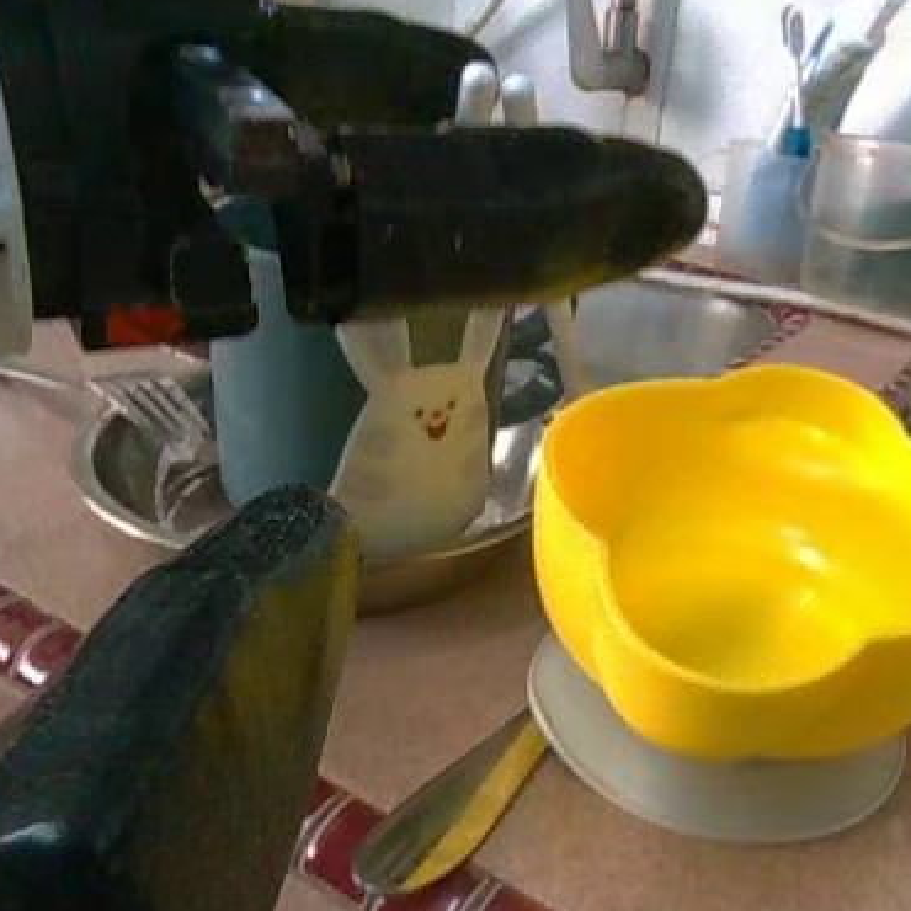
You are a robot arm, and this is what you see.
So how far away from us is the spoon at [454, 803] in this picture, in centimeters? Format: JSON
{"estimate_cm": 21.9}

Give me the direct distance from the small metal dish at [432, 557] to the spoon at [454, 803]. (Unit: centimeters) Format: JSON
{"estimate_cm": 6.7}

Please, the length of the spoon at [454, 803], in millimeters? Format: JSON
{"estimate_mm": 55}

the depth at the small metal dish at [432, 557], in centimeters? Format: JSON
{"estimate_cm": 26.0}

